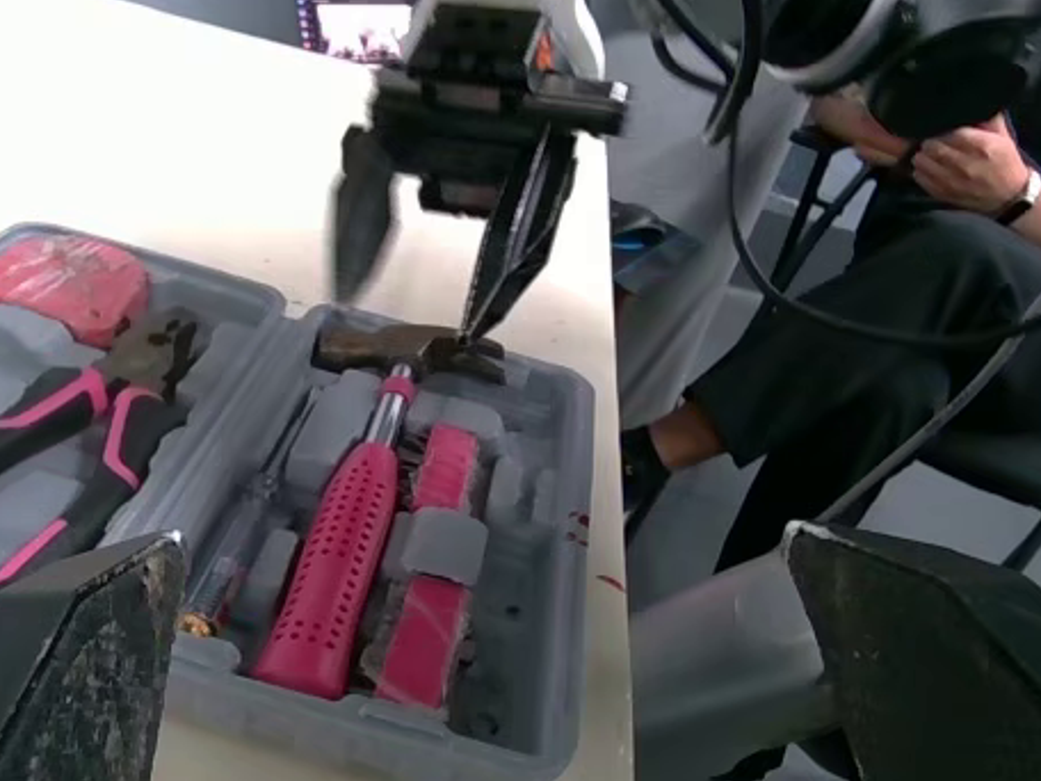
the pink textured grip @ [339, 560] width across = 2.2 centimeters.
